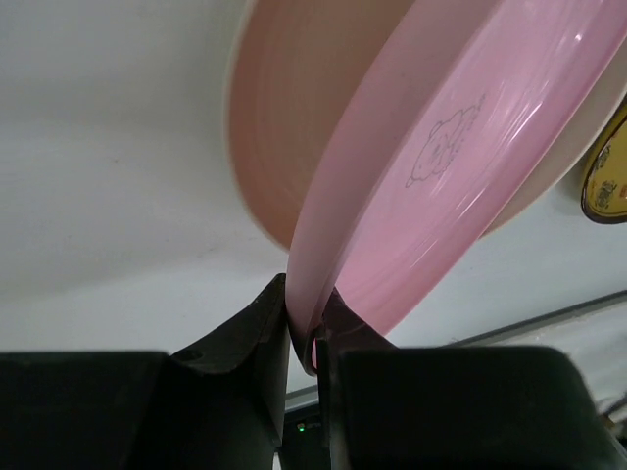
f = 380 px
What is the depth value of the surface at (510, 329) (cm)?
42.8 cm

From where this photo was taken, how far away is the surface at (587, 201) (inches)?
10.6 in

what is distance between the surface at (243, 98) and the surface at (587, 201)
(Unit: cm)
25.2 cm

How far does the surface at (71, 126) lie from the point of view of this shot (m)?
0.150 m

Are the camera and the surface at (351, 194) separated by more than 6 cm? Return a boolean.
true

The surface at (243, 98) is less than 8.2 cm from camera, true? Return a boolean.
false

